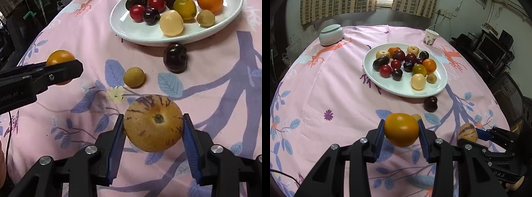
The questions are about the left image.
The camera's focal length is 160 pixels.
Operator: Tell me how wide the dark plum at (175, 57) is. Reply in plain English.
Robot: Close to 3.2 centimetres.
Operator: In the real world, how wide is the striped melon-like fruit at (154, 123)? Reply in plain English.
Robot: Maybe 3.8 centimetres.
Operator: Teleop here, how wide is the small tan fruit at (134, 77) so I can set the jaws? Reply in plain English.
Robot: It measures about 3.0 centimetres.
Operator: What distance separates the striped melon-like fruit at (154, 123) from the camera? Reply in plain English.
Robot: Roughly 9.7 centimetres from the viewpoint.
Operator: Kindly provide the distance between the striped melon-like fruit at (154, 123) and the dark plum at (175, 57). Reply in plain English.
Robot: The distance is about 11.7 centimetres.
